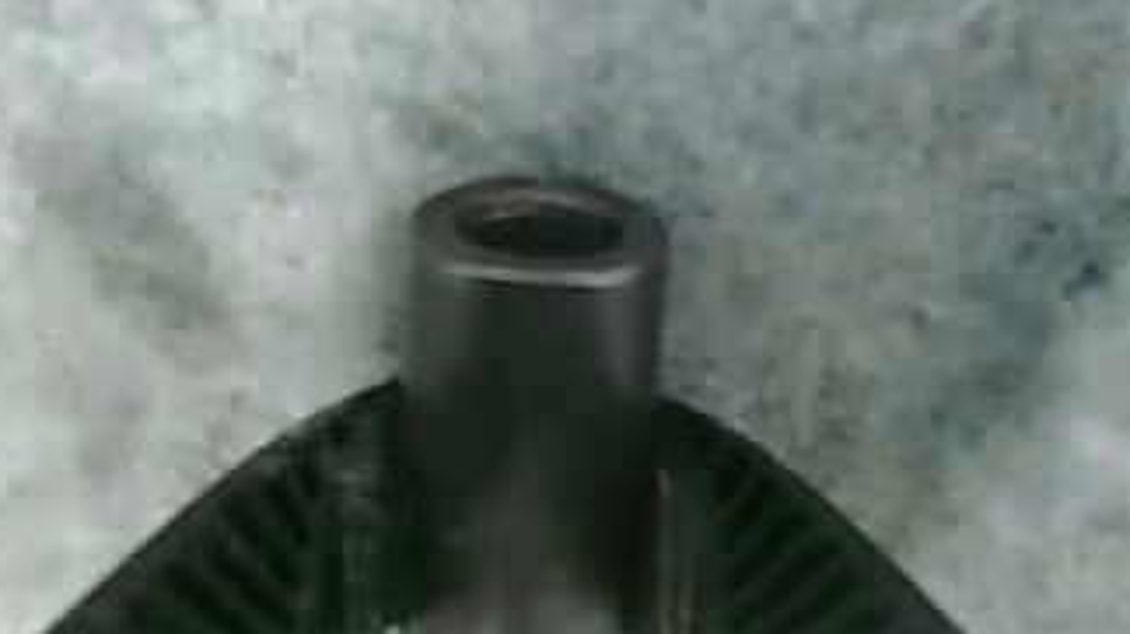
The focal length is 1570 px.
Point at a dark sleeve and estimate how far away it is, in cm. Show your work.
Location: (537, 313)
Edge pixels: (409, 438), (651, 443)
Size in pixels = √((651 − 409)² + (443 − 438)²) = 242 px
Real size ≈ 1.7 cm
Distance = focal length × real size / size in pixels = 1570 × 1.7 / 242 = 11.0 cm
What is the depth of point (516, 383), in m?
0.104
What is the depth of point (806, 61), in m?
0.112
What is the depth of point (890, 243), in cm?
11.7
